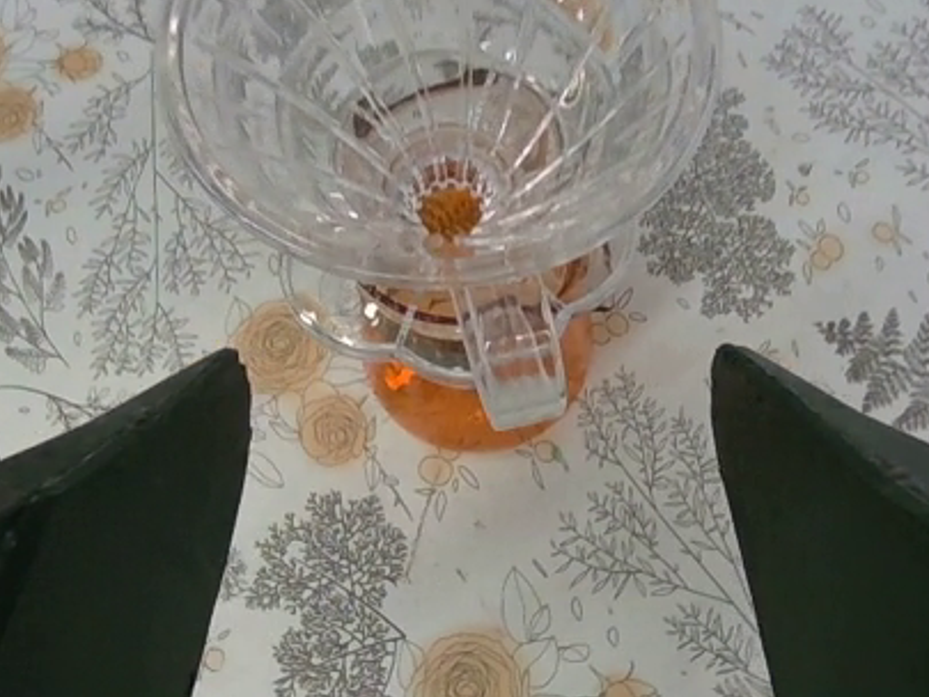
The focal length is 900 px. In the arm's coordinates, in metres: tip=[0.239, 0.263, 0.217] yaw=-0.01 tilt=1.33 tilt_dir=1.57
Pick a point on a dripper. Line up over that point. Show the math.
Dripper: pixel (439, 51)
Going straight down, the gripper lands at: (497, 550)
Offset right in the picture ≈ -0.010 m
Offset up in the picture ≈ 0.091 m
Picture right, in the arm's axes = (cos(yaw), sin(yaw)) = (cos(-0.01), sin(-0.01)) = (1.000, -0.010)
Picture up, in the arm's axes = (-sin(yaw), cos(yaw)) = (0.010, 1.000)
Move = offset right × picture right + offset up × picture up = -0.010 × (1.000, -0.010) + 0.091 × (0.010, 1.000) = (-0.009, 0.091) m
Goal = tip + move = (0.239, 0.263) + (-0.009, 0.091) = (0.230, 0.354) m
Distance to move = √((-0.009)² + 0.091²) = 0.091 m
Lined up before the move (within 0.02 m)? 0.091 ≥ 0.02, so no
